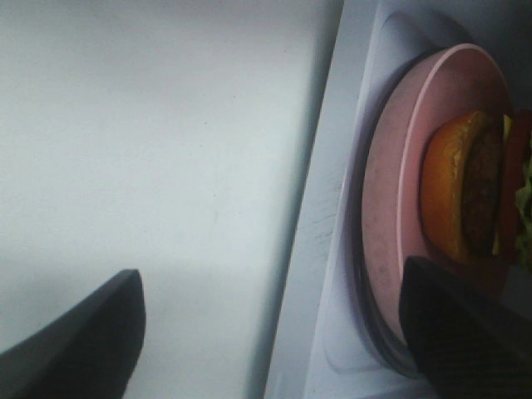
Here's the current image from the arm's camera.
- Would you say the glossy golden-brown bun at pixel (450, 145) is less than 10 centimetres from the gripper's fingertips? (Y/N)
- N
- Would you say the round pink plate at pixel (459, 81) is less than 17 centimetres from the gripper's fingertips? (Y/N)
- N
